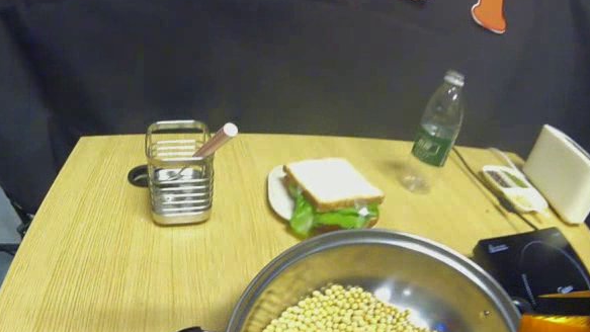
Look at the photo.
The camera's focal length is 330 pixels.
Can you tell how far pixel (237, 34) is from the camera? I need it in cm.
46.3
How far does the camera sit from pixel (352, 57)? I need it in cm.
55.5
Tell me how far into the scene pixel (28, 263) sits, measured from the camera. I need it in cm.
21.1
